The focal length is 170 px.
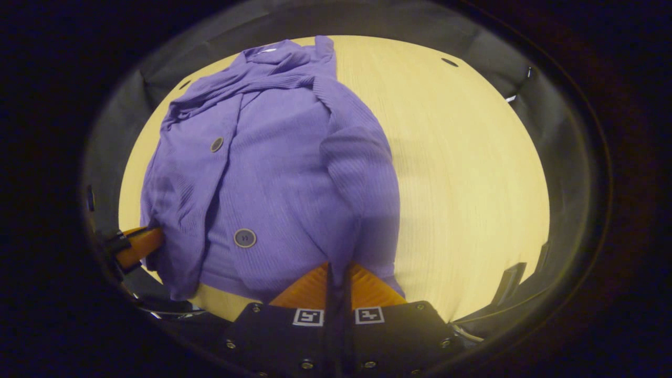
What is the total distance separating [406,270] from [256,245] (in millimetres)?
139

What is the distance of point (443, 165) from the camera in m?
0.155

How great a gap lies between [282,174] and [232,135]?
0.311 ft

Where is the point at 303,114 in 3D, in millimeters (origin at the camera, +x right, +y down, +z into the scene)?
(-36, -97, 161)

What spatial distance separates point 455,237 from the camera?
5.32 inches

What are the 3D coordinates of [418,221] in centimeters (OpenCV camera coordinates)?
(7.6, 3.0, 14.2)

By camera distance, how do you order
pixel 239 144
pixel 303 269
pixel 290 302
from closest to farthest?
pixel 290 302, pixel 303 269, pixel 239 144

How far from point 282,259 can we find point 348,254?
5.8 centimetres

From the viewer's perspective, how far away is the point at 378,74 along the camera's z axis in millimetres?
199

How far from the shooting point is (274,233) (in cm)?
13.9

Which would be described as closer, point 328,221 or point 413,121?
point 328,221

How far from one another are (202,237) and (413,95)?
0.335 meters

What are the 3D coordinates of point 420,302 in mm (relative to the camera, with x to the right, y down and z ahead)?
(46, 68, 65)

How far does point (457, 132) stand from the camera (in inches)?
6.59

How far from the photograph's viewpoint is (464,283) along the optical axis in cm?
12.0

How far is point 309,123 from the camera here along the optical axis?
0.159 metres

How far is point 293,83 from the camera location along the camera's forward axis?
0.594ft

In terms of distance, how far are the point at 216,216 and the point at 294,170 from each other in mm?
104

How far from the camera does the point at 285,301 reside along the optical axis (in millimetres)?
80

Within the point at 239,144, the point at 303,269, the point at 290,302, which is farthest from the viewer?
the point at 239,144

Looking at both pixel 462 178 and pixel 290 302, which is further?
pixel 462 178

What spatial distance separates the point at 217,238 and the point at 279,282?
8.2cm

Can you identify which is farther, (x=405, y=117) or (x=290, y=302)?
(x=405, y=117)
